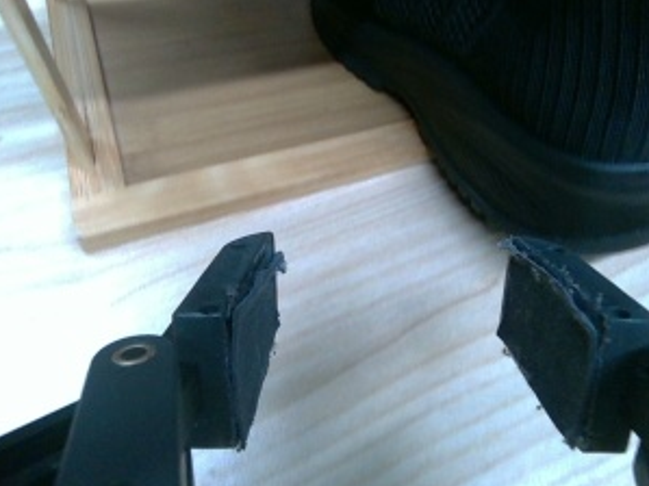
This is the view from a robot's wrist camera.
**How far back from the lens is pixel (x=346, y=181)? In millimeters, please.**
207 millimeters

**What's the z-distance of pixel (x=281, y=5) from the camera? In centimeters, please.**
28.5 centimeters

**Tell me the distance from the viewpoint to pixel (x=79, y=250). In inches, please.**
7.2 inches

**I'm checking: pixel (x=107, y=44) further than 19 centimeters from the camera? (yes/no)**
yes

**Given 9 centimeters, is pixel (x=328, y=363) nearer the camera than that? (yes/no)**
no

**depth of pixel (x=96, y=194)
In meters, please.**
0.187 meters

